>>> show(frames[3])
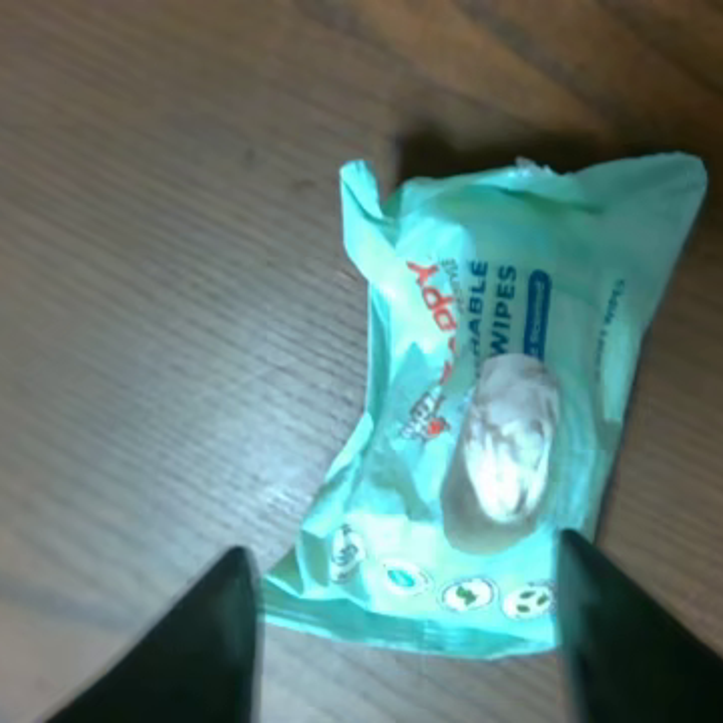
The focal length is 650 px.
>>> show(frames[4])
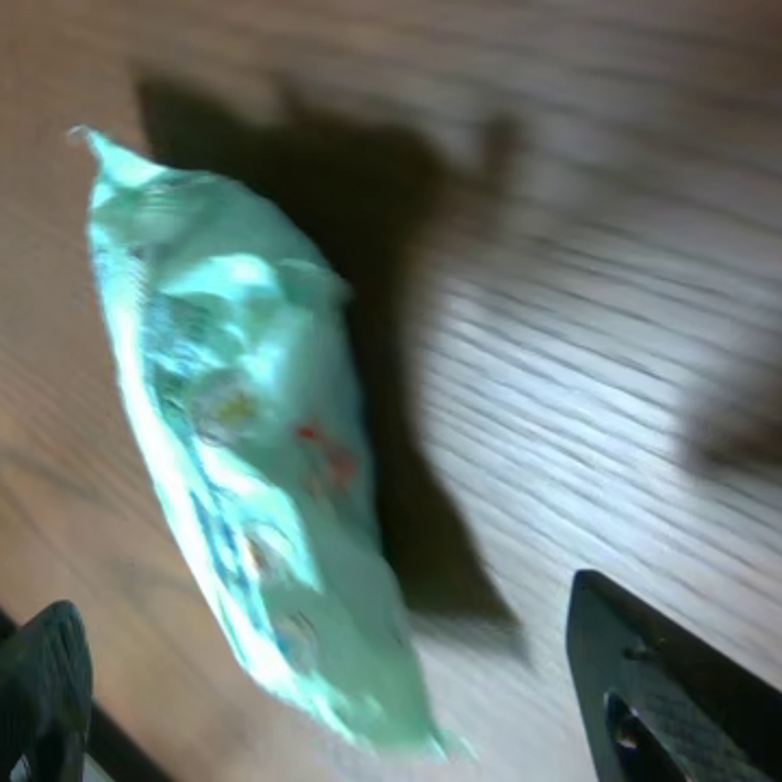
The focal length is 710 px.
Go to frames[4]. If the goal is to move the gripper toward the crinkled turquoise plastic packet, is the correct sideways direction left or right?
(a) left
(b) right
a
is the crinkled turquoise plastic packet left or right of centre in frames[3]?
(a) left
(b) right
b
